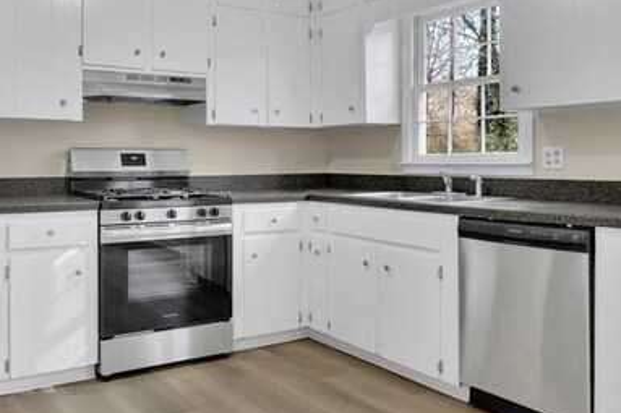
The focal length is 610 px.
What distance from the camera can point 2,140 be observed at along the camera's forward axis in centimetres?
352

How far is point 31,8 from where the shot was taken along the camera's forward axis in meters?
3.27

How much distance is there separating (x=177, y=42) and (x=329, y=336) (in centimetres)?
207

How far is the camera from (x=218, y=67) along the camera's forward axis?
3.97 m

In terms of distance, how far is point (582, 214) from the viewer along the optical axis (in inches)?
97.3

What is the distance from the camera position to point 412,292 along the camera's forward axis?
3191 mm

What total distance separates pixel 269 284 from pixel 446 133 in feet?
4.75

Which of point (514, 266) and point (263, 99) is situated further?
point (263, 99)

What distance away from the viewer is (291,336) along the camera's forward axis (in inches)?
158

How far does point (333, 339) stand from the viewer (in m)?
3.87

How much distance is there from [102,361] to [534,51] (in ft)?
8.73

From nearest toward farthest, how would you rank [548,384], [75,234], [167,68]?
[548,384]
[75,234]
[167,68]

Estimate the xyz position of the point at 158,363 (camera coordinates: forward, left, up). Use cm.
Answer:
(339, 85, -87)

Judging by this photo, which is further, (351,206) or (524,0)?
(351,206)

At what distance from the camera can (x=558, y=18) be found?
2.85 meters

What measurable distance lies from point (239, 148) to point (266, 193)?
69cm

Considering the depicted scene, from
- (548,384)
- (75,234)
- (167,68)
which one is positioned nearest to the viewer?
(548,384)

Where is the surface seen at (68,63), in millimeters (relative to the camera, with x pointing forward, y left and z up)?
(3404, 1391, 822)

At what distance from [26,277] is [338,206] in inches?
69.9

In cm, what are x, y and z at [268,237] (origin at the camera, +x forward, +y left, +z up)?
(383, 27, -19)

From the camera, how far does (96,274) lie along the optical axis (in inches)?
126

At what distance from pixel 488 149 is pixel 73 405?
2.62 metres

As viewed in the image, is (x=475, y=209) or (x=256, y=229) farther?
(x=256, y=229)
